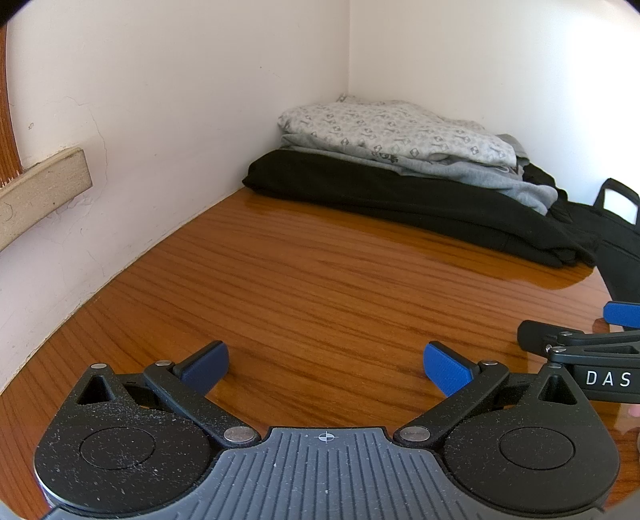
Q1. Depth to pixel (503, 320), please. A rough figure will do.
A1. 7 in.

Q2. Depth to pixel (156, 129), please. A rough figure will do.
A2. 8 in.

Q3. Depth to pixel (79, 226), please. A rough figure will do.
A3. 6 in.

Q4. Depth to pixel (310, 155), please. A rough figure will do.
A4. 13 in.

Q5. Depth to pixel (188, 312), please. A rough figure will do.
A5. 7 in.

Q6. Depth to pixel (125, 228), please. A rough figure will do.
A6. 8 in.

